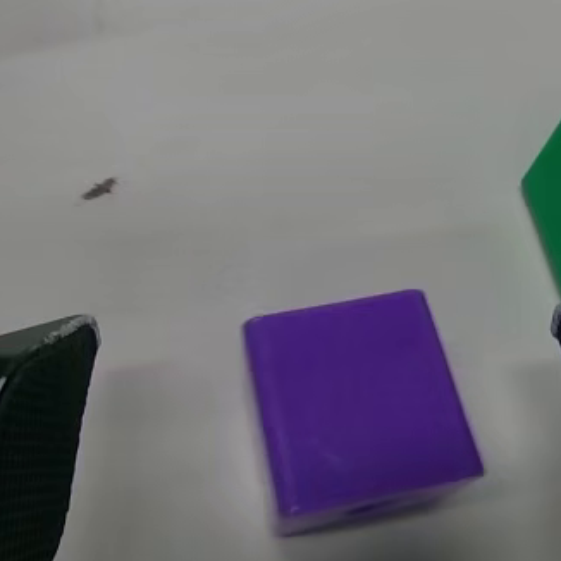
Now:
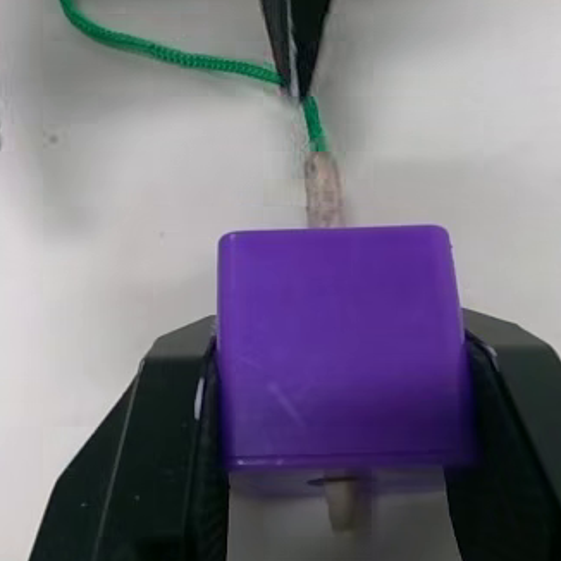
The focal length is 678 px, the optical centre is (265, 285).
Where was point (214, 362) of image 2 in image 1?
on the gripper
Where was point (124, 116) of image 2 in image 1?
out of view
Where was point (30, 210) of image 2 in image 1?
out of view
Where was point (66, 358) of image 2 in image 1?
out of view
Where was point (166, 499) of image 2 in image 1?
on the gripper
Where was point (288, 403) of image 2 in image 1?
out of view
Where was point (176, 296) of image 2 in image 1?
out of view
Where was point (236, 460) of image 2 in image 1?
on the gripper
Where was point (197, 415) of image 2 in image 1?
on the gripper
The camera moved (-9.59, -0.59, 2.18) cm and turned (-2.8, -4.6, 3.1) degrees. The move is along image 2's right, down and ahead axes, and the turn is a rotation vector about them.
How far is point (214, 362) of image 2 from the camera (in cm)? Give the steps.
In image 1: it moves with the camera, so can't triangulate
Estimated depth: about 7.9 cm
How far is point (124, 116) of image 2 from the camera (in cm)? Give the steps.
In image 1: out of view, so can't triangulate
Estimated depth: about 12.0 cm
